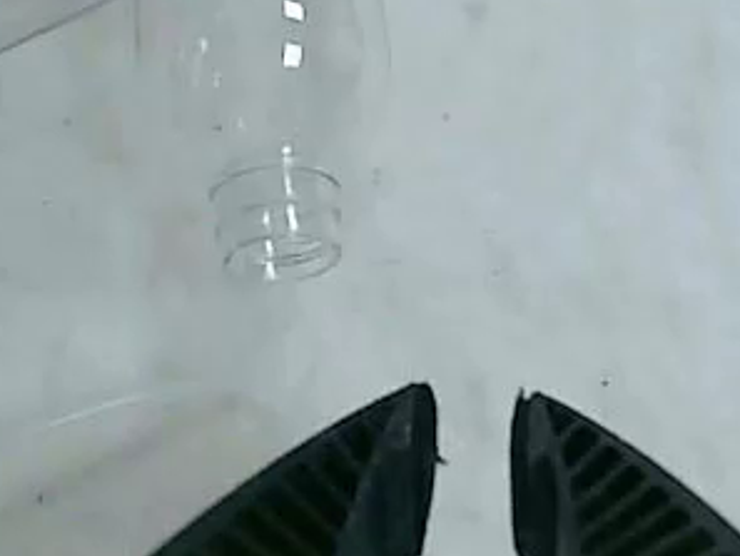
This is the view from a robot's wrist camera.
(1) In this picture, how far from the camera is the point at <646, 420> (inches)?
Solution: 7.4
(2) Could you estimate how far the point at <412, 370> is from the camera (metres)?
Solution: 0.191
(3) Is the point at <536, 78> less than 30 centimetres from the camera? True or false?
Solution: true
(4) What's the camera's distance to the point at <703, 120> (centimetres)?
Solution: 21.3
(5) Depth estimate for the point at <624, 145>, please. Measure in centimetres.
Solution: 21.0
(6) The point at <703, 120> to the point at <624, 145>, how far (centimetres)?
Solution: 1.8
